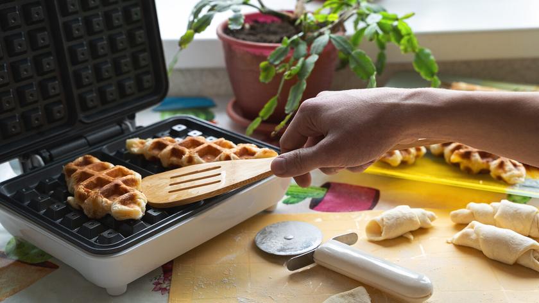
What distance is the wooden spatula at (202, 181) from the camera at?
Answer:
roughly 851 millimeters
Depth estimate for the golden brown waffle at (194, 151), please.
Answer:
roughly 906 millimeters
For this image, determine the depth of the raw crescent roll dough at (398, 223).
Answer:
roughly 869 millimeters
